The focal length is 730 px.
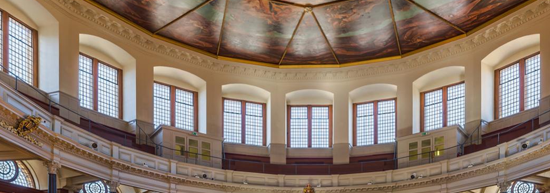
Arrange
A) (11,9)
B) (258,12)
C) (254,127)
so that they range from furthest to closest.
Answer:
1. (254,127)
2. (258,12)
3. (11,9)

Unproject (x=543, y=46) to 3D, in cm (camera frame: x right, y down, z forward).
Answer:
(1080, -202, 2886)

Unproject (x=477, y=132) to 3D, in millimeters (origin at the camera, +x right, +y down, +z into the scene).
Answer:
(9049, 1611, 32236)

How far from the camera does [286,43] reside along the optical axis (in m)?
35.9

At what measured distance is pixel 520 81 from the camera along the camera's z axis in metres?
31.3

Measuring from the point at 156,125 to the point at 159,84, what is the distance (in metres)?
2.31

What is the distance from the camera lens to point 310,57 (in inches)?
1476

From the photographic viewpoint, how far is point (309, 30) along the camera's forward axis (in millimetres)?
34571

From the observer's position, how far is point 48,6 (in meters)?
28.6

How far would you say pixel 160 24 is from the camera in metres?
33.3

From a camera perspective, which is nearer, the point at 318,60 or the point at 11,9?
the point at 11,9

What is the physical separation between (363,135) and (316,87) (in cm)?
357

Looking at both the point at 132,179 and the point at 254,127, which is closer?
the point at 132,179

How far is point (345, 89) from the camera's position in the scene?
38.2m

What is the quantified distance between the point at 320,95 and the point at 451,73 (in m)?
7.49

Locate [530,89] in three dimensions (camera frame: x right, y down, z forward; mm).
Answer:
(10916, -278, 30669)

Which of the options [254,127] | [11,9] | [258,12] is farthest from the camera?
[254,127]

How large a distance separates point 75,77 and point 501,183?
58.1 ft

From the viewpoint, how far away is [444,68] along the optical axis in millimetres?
34613

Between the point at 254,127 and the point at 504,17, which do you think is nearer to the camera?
the point at 504,17

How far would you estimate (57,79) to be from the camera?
28.9 meters

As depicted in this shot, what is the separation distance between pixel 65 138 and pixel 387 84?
17.1m

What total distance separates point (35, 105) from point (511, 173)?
17967 mm
